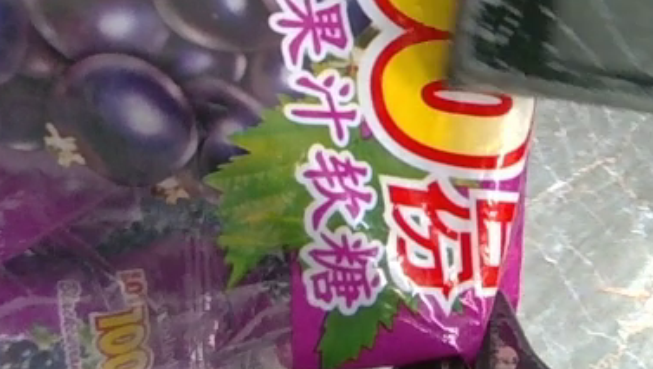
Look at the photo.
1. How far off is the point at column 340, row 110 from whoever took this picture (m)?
The point at column 340, row 110 sits about 0.103 metres away.
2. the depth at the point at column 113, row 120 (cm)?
Somewhere near 10.7 centimetres.
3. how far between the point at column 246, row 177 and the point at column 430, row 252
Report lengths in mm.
Approximately 27 millimetres.
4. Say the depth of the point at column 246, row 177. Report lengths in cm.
Looks like 10.7 centimetres.
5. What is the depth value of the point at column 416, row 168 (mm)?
It's roughly 104 millimetres from the lens.
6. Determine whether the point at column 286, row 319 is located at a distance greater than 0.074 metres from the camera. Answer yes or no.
Yes
